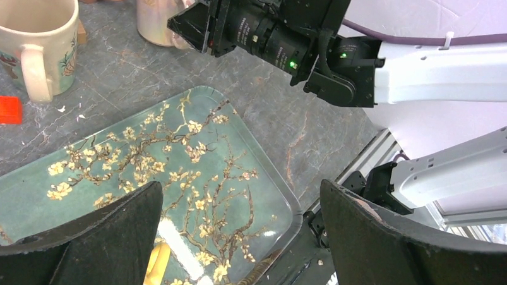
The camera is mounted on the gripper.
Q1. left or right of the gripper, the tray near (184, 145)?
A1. left

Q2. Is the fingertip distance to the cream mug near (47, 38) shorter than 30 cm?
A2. yes

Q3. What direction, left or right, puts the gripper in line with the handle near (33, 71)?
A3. left

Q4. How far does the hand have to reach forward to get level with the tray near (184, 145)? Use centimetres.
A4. about 20.6 cm

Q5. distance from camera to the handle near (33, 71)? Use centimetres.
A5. about 25.7 cm

